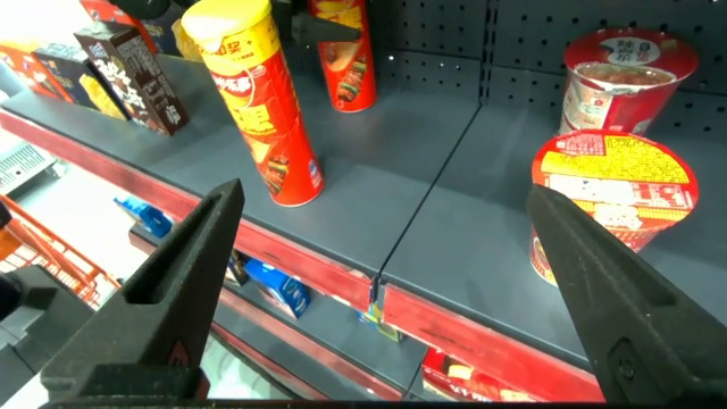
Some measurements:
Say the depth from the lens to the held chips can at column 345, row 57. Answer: about 46.3 cm
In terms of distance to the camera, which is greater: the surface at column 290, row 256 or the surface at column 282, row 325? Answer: the surface at column 282, row 325
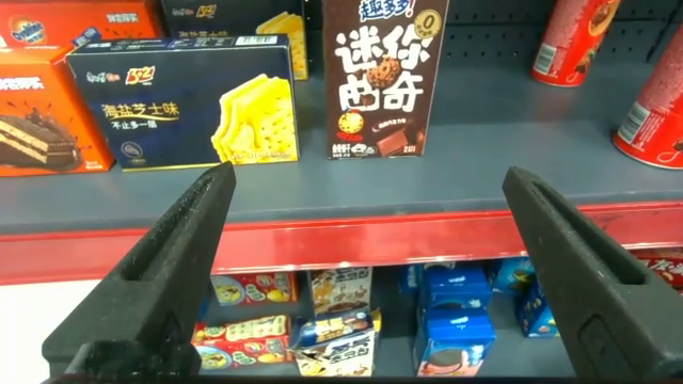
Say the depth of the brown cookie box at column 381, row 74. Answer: about 27.8 cm
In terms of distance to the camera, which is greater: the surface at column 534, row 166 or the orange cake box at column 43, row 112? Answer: the surface at column 534, row 166
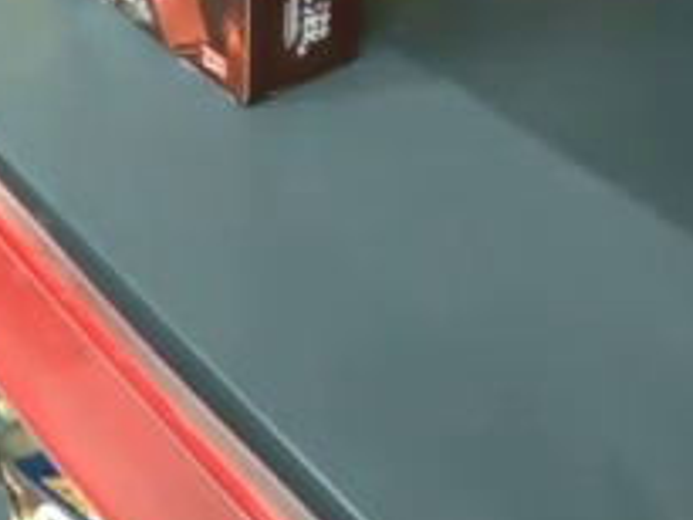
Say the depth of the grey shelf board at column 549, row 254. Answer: about 29.8 cm
